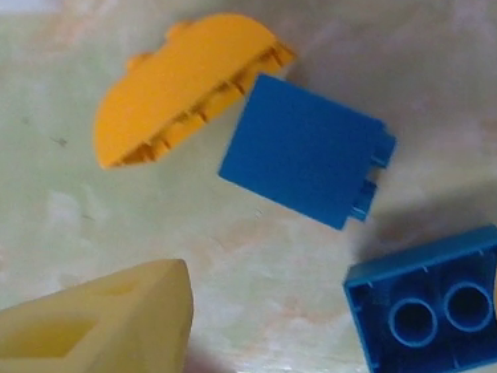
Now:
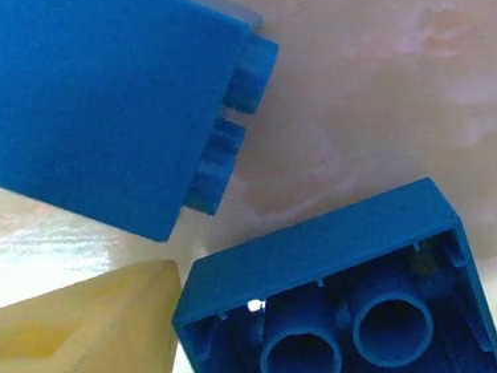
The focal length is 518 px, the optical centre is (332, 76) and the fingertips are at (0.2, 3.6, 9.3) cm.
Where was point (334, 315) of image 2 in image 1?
[433, 293]
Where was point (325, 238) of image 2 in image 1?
[426, 249]
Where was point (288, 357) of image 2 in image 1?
[405, 319]
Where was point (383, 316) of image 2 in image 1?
[463, 299]
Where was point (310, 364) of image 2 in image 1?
[418, 323]
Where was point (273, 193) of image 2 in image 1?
[392, 229]
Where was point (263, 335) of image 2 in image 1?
[389, 302]
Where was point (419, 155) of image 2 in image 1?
[482, 209]
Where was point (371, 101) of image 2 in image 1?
[451, 174]
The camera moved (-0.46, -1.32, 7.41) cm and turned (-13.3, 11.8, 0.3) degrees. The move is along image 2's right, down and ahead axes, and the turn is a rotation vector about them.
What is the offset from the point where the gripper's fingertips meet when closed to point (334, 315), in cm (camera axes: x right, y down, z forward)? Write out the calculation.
Match in image 1: (433, 293)
Lens distortion: small
Without the rotation = (433, 293) rotated by (13.3, -11.8, -0.3) degrees = (322, 159)
Parallax in y = 159 - 315 = -156 px
Pixels from centre = 159 - 76 = 83 px
Depth = (focal length * move down - pixels from centre * move ahead) / parallax = (518 * (-1.32) - 83 * 7.41) / (-156) = (-683.76 - 615.03) / (-156) = -1298.79 / (-156) = 8.3 cm
Right of the camera = (x - centre x) * depth / focal length = (334 - 332) * 8.3 / 518 = 0.0 cm
Down from the camera = (y - centre y) * depth / focal length = (315 - 76) * 8.3 / 518 = 3.8 cm
From the fingertips = (right, down, depth) - fingertips = (0.0, 3.8, 8.3) - (0.2, 3.6, 9.3) = (-0.2, 0.2, -1.0) cm
Between the fingers? yes
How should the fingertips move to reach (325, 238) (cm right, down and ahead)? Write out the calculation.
Match in image 1: (426, 249)
Lens distortion: small
Without the rotation = (426, 249) rotated by (13.3, -11.8, -0.3) degrees = (317, 121)
Parallax in y = 121 - 238 = -117 px
Pixels from centre = 121 - 76 = 45 px
Depth = (focal length * move down - pixels from centre * move ahead) / parallax = (518 * (-1.32) - 45 * 7.41) / (-117) = (-683.76 - 333.45) / (-117) = -1017.21 / (-117) = 8.7 cm
Right of the camera = (x - centre x) * depth / focal length = (325 - 332) * 8.7 / 518 = -0.1 cm
Down from the camera = (y - centre y) * depth / focal length = (238 - 76) * 8.7 / 518 = 2.7 cm
From the fingertips = (right, down, depth) - fingertips = (-0.1, 2.7, 8.7) - (0.2, 3.6, 9.3) = (-0.3, -0.9, -0.6) cm
Between the fingers? maybe
